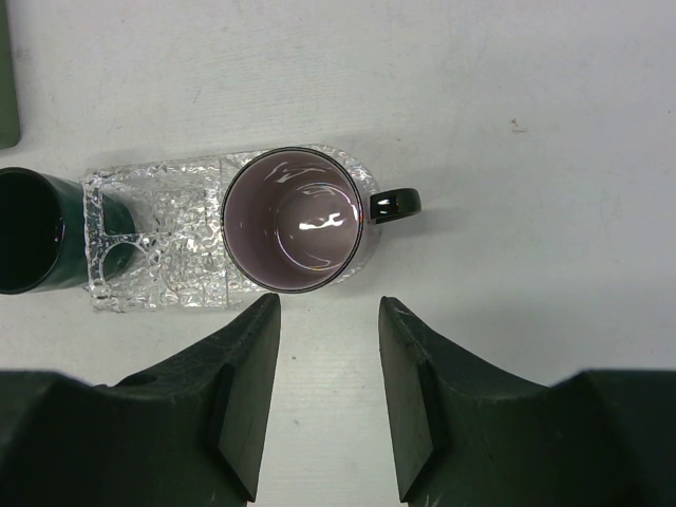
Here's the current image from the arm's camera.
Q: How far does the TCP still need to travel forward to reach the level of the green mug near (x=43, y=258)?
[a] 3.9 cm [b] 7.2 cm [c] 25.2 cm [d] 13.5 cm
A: [d]
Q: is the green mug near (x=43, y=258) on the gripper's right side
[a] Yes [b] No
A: [b]
